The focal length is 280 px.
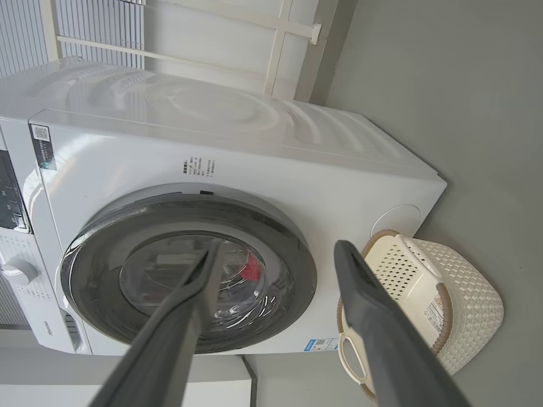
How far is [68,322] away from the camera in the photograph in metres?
0.60

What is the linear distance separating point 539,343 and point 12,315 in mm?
2758

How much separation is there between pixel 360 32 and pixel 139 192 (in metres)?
0.97

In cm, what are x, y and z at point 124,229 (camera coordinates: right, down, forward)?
(-23.9, 4.2, 44.1)

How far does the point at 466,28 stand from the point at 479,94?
155 mm

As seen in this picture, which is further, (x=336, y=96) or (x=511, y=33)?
(x=336, y=96)

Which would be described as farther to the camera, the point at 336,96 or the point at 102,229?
the point at 336,96

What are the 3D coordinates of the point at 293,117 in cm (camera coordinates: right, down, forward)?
(5.3, -21.6, 71.6)

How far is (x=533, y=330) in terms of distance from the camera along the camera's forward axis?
37.4 centimetres

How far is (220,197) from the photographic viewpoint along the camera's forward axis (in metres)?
0.44

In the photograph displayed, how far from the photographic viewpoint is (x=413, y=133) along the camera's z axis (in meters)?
0.68

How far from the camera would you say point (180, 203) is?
0.42 m

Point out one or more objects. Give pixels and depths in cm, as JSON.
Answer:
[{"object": "door", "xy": [299, 272], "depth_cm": 54.0}]

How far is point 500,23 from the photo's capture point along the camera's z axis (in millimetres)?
495

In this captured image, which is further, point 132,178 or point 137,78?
point 137,78

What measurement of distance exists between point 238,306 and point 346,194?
38.6cm

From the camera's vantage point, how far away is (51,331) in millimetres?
617

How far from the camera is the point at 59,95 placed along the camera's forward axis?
1.520 feet
